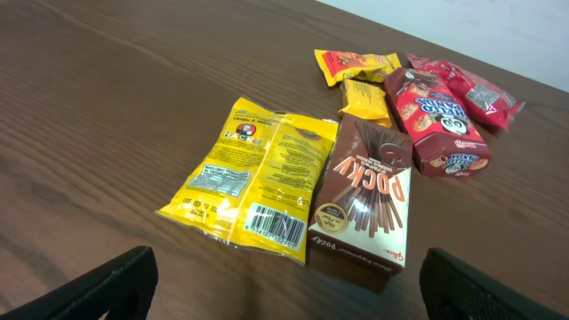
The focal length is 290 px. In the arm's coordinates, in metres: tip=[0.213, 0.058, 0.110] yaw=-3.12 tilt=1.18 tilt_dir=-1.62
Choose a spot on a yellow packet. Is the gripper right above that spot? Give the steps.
Yellow packet: at (242, 199)
Spot straight below the gripper: below the image
Error right in the image ≈ -0.016 m
Error up in the image ≈ 0.082 m
Image right, in the arm's axes = (cos(yaw), sin(yaw)) = (cos(-3.12), sin(-3.12)) = (-1.000, -0.022)
Image up, in the arm's axes = (-sin(yaw), cos(yaw)) = (0.022, -1.000)
Move = error right × image right + error up × image up = -0.016 × (-1.000, -0.022) + 0.082 × (0.022, -1.000) = (0.018, -0.082) m
Target = tip + move = (0.213, 0.058) + (0.018, -0.082) = (0.231, -0.024) m
Length of the move = √(0.018² + (-0.082)²) = 0.084 m
Lined up (within 0.02 m)? 0.084 ≥ 0.02, so no
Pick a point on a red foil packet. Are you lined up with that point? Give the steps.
Red foil packet: at (492, 107)
Spot straight below the gripper: below the image
Error right in the image ≈ 0.272 m
Error up in the image ≈ 0.248 m
Image right, in the arm's axes = (cos(yaw), sin(yaw)) = (cos(-3.12), sin(-3.12)) = (-1.000, -0.022)
Image up, in the arm's axes = (-sin(yaw), cos(yaw)) = (0.022, -1.000)
Move = error right × image right + error up × image up = 0.272 × (-1.000, -0.022) + 0.248 × (0.022, -1.000) = (-0.267, -0.254) m
Target = tip + move = (0.213, 0.058) + (-0.267, -0.254) = (-0.054, -0.196) m
Length of the move = √((-0.267)² + (-0.254)²) = 0.369 m
Lined up (within 0.02 m)? 0.369 ≥ 0.02, so no
